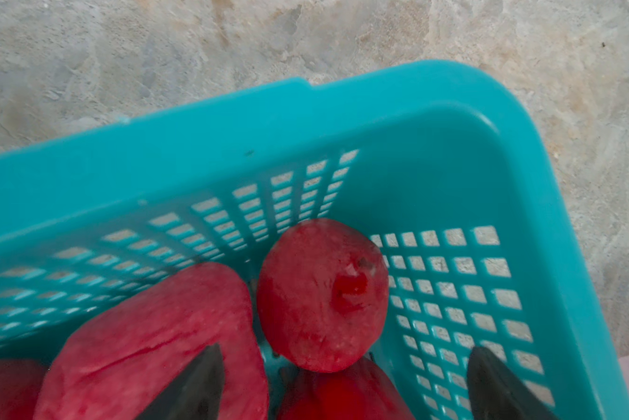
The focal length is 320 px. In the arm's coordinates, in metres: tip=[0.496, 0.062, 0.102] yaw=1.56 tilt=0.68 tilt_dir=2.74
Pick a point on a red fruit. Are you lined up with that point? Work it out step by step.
Red fruit: pixel (323, 277)
Where the gripper would land if lowered vertically: (332, 335)
Error right in the image ≈ -0.004 m
Error up in the image ≈ 0.021 m
Image right, in the arm's axes = (cos(yaw), sin(yaw)) = (cos(1.56), sin(1.56)) = (0.011, 1.000)
Image up, in the arm's axes = (-sin(yaw), cos(yaw)) = (-1.000, 0.011)
Move = error right × image right + error up × image up = -0.004 × (0.011, 1.000) + 0.021 × (-1.000, 0.011) = (-0.021, -0.004) m
Target = tip + move = (0.496, 0.062) + (-0.021, -0.004) = (0.475, 0.058) m
Length of the move = √((-0.021)² + (-0.004)²) = 0.021 m
Lined up (within 0.02 m)? 0.021 ≥ 0.02, so no
